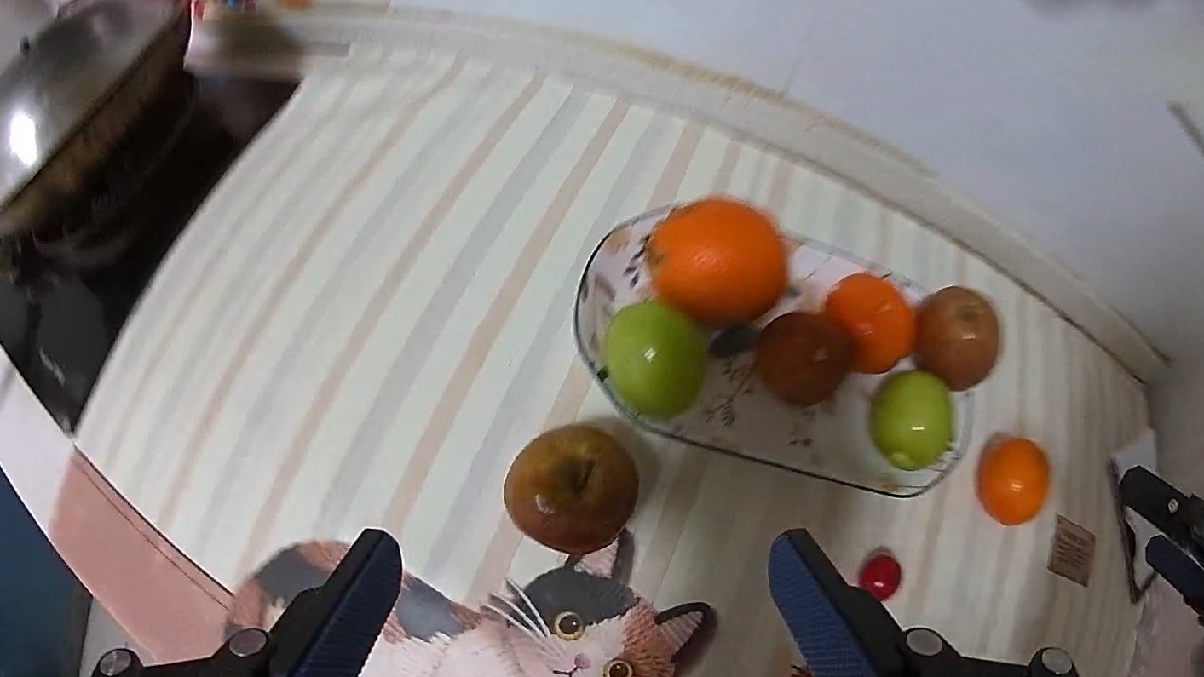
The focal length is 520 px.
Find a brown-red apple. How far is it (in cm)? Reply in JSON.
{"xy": [573, 486], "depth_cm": 23.9}
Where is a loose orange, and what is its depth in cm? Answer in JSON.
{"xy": [1014, 480], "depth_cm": 25.9}
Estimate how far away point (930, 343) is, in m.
0.272
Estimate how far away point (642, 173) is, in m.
0.372
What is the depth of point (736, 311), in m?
0.275
